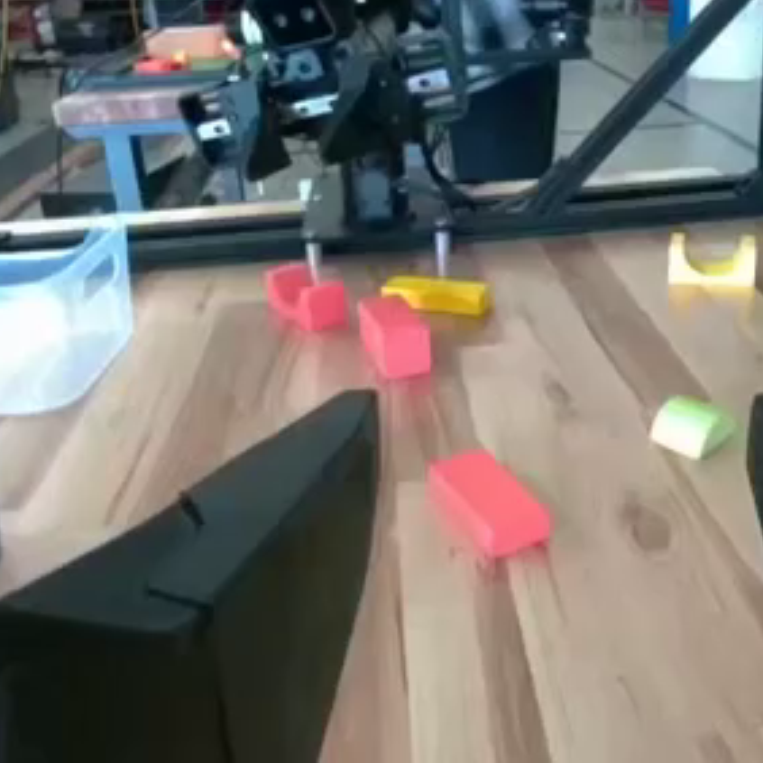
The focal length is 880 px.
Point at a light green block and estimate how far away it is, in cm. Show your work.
Pixel: (691, 426)
Edges: (659, 411), (722, 442)
Size in the image = sqrt((722 - 659)^2 + (442 - 411)^2) = 70 px
Real size: about 3.4 cm
Distance from the camera = focal length * real size / size in the image = 880 * 3.4 / 70 = 42.7 cm
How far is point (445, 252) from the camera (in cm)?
70.4
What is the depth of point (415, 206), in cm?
74.9
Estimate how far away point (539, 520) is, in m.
0.374
